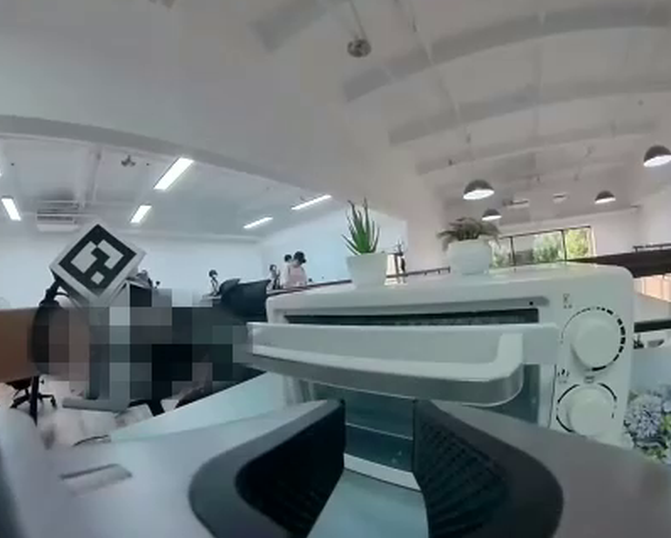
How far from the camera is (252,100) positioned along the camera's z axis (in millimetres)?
2208

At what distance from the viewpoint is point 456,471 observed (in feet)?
0.203

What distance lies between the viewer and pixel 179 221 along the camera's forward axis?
4.922 m

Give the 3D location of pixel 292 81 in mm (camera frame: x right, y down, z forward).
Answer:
(-548, -2101, 2548)

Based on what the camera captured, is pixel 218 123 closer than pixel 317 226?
Yes

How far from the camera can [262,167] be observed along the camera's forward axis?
241.2 centimetres

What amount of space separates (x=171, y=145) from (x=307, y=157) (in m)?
1.534

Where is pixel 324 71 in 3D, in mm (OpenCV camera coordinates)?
(-212, -2406, 2710)

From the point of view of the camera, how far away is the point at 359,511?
0.789ft

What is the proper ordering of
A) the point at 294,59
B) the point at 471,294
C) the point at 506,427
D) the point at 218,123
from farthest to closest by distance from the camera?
the point at 294,59, the point at 218,123, the point at 471,294, the point at 506,427

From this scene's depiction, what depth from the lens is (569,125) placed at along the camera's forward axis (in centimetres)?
298.4

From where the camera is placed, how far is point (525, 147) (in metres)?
3.634

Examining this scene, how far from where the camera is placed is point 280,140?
8.350ft

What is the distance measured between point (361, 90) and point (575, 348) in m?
3.878

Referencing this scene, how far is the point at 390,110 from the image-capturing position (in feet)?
11.377

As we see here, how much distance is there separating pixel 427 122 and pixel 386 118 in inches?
27.01

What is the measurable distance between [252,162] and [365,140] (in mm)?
2213

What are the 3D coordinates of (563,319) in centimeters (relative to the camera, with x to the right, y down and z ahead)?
(17.6, 3.9, 14.8)

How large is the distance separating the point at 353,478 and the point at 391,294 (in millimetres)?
283

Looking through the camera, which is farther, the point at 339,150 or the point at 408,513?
the point at 339,150

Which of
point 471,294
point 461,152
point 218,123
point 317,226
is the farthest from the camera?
point 317,226

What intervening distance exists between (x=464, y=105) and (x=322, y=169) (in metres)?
2.458

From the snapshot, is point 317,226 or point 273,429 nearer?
point 273,429
